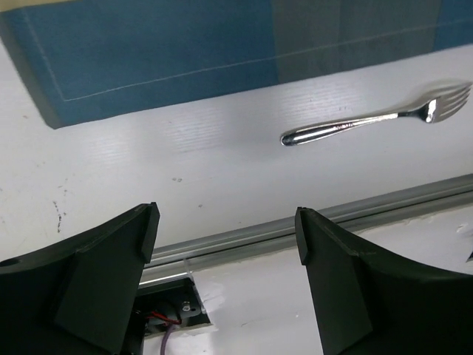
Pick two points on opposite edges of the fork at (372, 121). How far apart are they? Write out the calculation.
Actual span ≈ 18.8 cm
Edge pixels: (283, 144), (467, 98)
Apparent span = √((467 − 283)² + (144 − 98)²) = 190 px
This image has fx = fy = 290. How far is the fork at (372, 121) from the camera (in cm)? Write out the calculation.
Depth = focal length × actual span ÷ apparent span = 290 × 18.8 ÷ 190 = 28.7 cm
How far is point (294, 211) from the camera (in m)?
0.334
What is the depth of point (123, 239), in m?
0.115
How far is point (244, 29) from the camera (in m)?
0.216
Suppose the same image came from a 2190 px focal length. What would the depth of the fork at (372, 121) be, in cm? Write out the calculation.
Depth = focal length × actual span ÷ apparent span = 2190 × 18.8 ÷ 190 = 216.7 cm
